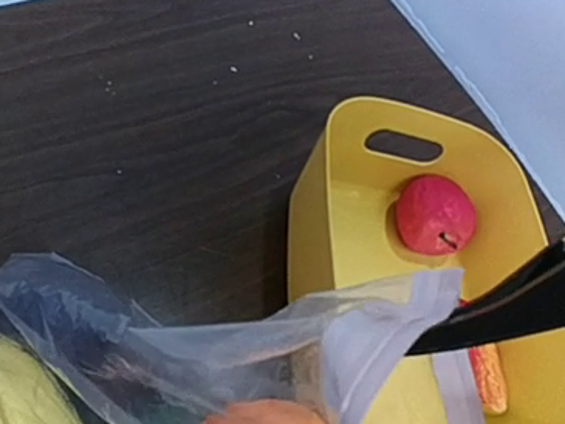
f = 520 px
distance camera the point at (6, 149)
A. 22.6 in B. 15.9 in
B
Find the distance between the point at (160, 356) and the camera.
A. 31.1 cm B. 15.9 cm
A
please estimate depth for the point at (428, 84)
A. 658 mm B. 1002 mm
A
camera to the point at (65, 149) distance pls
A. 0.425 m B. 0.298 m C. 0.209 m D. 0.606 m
A
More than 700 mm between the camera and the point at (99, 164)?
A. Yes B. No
B
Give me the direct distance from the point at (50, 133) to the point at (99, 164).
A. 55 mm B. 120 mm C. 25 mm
A
